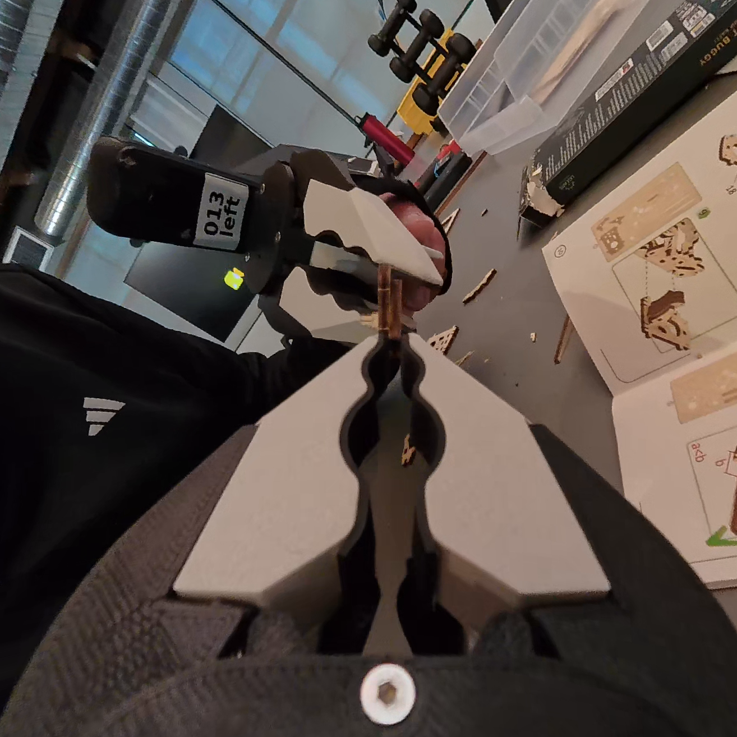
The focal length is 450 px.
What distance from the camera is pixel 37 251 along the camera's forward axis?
14.723 ft

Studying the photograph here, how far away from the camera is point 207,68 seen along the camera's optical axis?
15.274ft

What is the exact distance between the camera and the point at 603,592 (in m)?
0.06

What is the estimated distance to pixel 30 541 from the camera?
0.849 feet

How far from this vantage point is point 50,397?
0.31 metres

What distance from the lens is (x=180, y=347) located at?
16.25 inches

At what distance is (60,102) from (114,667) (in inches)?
220.12

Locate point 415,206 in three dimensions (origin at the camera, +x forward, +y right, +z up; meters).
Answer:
(0.261, 0.029, 0.092)

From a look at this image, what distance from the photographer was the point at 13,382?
29.7 centimetres

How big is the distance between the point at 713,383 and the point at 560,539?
0.14 m

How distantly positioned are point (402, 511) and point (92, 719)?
26.8 cm

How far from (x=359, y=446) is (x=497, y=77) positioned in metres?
0.73

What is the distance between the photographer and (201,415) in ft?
1.26

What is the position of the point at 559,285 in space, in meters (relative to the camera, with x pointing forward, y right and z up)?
(0.220, 0.096, 0.041)

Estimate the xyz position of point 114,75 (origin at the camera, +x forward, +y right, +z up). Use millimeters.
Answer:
(3981, -2087, 2423)

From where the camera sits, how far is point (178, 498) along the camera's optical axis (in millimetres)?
79
